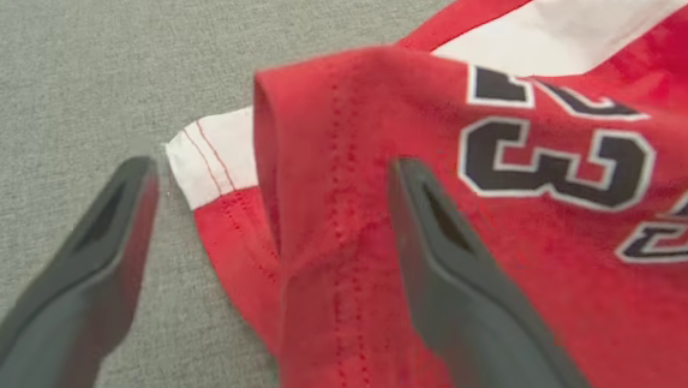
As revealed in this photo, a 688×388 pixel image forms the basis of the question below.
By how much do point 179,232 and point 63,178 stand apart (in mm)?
55

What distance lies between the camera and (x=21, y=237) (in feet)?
0.613

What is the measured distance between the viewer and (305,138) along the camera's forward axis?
111mm

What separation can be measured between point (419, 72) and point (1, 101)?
205mm

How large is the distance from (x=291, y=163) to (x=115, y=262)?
4.3cm

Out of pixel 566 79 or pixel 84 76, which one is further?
pixel 84 76

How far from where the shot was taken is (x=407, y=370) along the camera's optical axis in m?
0.131

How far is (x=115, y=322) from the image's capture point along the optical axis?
0.080m

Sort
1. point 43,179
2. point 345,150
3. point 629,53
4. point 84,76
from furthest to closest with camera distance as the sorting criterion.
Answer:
point 84,76, point 629,53, point 43,179, point 345,150

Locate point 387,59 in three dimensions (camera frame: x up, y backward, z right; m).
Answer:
(0.025, -0.110, 0.008)

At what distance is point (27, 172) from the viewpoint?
20.6 cm

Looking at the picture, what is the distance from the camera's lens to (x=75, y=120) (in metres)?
0.225

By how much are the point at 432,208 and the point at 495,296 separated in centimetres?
1.9

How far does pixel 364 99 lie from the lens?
11.1 cm

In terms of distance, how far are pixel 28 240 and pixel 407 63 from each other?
0.146 meters

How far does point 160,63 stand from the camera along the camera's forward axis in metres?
0.251

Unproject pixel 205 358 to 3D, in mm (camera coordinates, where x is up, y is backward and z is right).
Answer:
(-46, -165, -39)

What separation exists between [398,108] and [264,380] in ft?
0.293

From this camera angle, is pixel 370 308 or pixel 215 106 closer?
pixel 370 308

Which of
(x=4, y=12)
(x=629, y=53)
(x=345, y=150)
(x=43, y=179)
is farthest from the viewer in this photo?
(x=4, y=12)

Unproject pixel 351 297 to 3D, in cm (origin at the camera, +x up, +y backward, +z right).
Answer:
(-2.1, -12.3, 0.1)

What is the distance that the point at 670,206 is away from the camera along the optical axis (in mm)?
110
